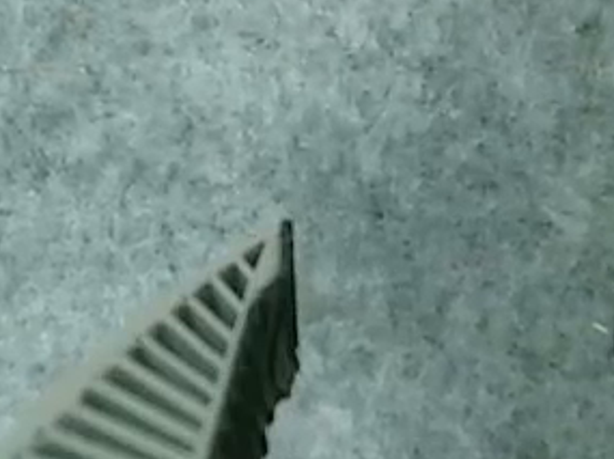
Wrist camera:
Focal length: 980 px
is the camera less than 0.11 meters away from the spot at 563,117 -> no
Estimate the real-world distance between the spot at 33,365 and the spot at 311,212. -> around 4.7 centimeters
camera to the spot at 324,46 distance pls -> around 15.8 centimeters
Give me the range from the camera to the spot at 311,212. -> around 15.8 centimeters
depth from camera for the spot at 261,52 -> around 15.6 centimeters
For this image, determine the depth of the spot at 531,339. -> around 16.2 centimeters
